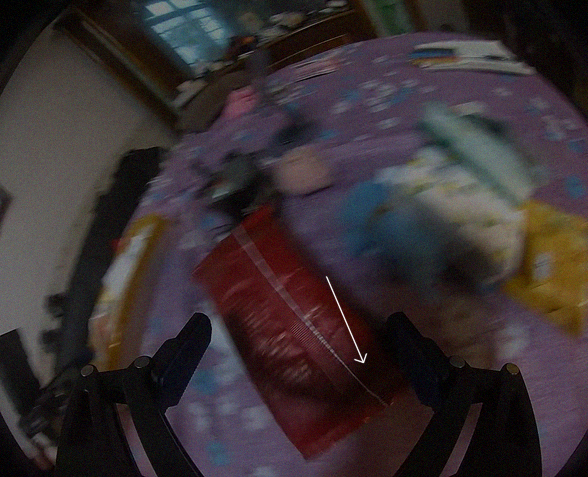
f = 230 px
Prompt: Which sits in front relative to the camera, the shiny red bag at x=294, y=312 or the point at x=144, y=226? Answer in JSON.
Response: {"answer": "shiny red bag at x=294, y=312"}

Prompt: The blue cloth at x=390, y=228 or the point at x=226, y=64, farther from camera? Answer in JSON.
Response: {"answer": "point at x=226, y=64"}

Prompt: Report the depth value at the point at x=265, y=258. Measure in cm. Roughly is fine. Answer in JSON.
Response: {"answer_cm": 13}

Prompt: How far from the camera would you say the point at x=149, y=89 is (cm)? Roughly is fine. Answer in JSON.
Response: {"answer_cm": 106}

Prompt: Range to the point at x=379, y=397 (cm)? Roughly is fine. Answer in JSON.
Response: {"answer_cm": 8}

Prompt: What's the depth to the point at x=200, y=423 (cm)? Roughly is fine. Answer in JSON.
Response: {"answer_cm": 12}

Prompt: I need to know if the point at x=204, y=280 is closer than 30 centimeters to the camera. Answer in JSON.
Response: {"answer": true}

